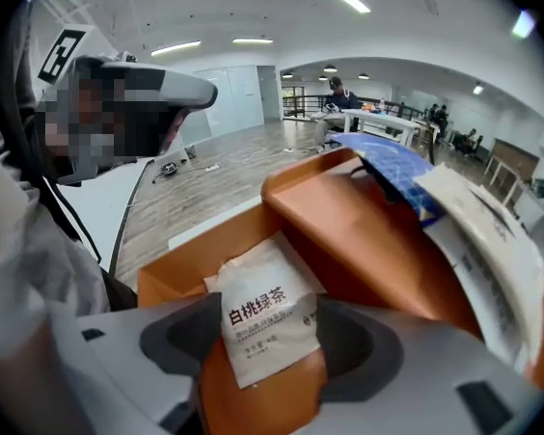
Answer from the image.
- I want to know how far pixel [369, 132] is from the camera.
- 3.20 m
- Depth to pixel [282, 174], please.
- 0.11 m
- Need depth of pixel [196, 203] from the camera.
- 1.60 m
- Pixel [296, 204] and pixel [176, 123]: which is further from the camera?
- pixel [176, 123]
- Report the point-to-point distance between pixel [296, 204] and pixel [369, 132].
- 4.64 m
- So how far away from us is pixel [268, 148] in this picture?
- 2.74 m
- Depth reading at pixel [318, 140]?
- 2.14 m
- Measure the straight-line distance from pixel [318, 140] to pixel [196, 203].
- 2.03 m
